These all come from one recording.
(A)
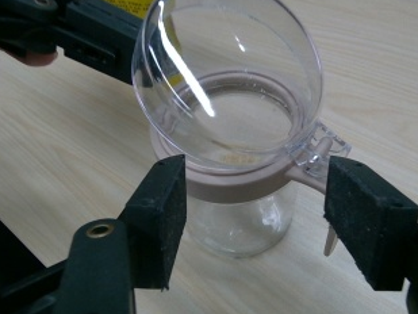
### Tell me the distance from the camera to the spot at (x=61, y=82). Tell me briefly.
Approximately 34.3 cm.

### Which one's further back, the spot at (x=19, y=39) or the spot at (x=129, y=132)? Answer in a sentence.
The spot at (x=129, y=132) is further.

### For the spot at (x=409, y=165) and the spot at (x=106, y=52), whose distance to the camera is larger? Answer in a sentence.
The spot at (x=409, y=165) is the farther one.

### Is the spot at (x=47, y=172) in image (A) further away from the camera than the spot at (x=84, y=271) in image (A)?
yes

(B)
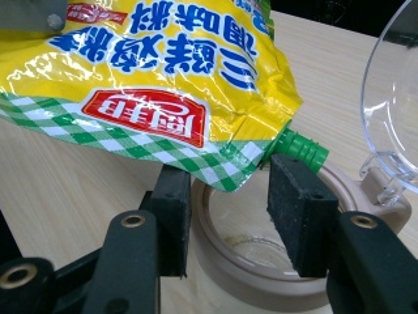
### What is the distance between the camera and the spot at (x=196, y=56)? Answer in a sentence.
It's roughly 12.2 cm from the lens.

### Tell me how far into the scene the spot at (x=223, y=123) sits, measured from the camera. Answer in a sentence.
Its depth is about 10.5 cm.

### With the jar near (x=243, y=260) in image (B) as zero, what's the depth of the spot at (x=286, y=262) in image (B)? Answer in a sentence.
My estimate is 9.7 cm.

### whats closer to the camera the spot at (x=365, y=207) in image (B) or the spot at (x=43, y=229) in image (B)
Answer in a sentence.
Pretty sure it's the spot at (x=365, y=207) in image (B).

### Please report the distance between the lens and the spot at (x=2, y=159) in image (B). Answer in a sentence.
That's 28.7 cm.

